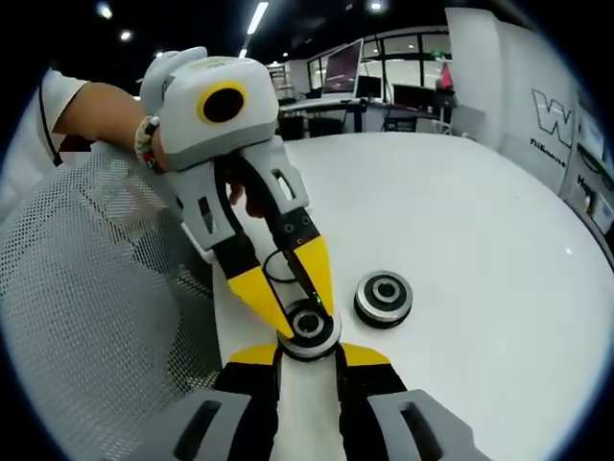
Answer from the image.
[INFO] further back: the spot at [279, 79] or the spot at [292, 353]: the spot at [279, 79]
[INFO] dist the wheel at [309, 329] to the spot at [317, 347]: 1.2 centimeters
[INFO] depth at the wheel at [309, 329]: 11.9 centimeters
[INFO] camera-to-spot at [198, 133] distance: 8.9 centimeters
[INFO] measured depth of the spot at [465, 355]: 10.1 centimeters
